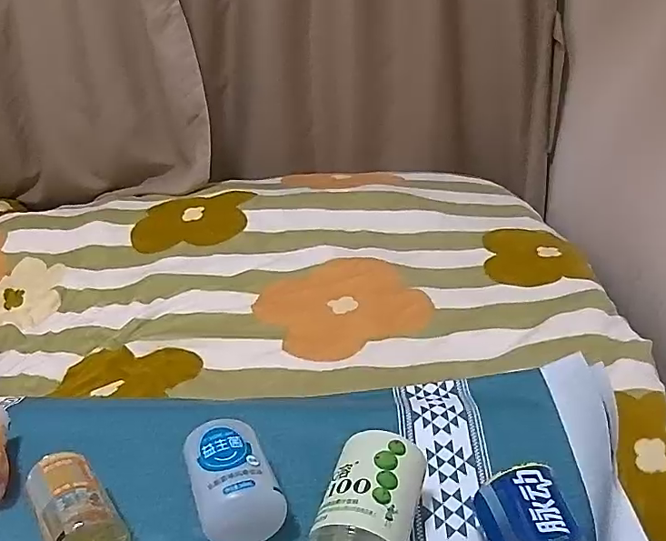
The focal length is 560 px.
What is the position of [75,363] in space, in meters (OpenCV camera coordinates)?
(-0.429, 0.135, 0.854)

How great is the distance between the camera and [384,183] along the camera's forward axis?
1.354m

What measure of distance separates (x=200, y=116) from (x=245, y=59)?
0.229m

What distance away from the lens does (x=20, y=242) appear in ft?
3.940

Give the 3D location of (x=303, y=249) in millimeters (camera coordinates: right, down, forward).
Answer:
(-56, -41, 1085)

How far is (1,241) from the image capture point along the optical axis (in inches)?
47.80

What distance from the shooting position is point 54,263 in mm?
1133

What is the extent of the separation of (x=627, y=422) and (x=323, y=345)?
45.6 cm

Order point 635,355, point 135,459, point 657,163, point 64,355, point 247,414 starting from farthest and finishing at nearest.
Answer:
point 657,163 → point 64,355 → point 635,355 → point 247,414 → point 135,459

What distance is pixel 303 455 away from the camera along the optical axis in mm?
430

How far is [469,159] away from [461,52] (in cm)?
31.9

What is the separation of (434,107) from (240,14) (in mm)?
571

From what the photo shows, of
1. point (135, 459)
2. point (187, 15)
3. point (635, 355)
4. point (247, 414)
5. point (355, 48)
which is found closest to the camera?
point (135, 459)

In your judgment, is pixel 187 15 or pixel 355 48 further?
pixel 355 48

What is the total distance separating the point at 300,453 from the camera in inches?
17.03

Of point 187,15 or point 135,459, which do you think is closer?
point 135,459

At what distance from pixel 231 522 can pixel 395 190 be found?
3.459 ft

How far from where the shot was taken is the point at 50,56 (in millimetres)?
1262

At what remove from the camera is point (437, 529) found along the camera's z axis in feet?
1.188

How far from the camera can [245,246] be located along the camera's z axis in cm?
110.2

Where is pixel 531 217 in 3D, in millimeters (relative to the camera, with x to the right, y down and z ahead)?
(452, -137, 1241)

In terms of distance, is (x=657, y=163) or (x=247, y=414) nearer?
(x=247, y=414)

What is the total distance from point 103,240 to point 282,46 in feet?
2.170
